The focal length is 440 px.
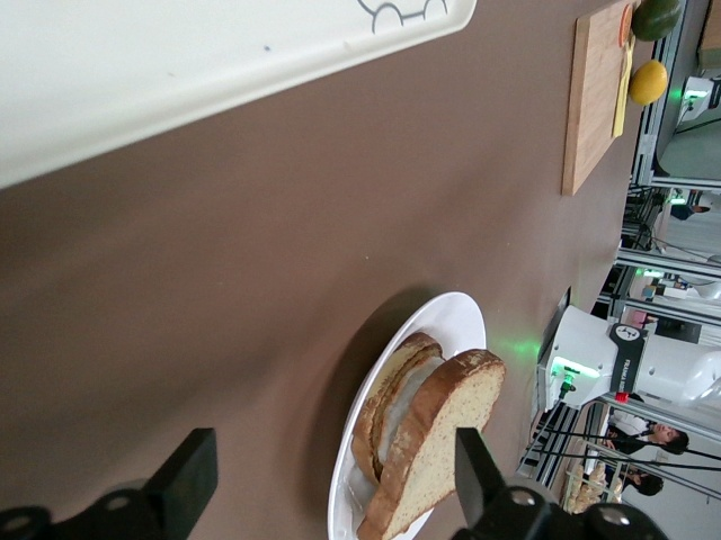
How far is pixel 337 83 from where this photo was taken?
233 millimetres

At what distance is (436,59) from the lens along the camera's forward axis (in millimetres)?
305

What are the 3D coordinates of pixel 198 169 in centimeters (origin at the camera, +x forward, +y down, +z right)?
(18.1, -4.4, -6.9)

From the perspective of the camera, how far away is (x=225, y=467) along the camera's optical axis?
22.9 centimetres

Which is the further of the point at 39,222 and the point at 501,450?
the point at 501,450

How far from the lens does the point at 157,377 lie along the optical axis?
0.186m

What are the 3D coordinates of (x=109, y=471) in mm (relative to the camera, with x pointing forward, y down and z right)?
(178, 81, -105)

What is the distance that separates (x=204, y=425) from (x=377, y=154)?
0.184 meters

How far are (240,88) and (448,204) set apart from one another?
0.222 m

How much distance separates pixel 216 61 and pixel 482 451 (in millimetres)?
174

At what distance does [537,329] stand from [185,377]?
658 millimetres

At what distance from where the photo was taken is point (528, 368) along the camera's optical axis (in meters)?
0.747

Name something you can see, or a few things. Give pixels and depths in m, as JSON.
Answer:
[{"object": "plate", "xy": [451, 326], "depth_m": 0.367}]

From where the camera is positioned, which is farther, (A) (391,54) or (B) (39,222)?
(A) (391,54)

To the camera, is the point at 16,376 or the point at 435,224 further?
the point at 435,224

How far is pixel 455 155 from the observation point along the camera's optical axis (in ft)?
1.180

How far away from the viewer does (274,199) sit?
21.6 centimetres

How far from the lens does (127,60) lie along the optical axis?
0.149 meters
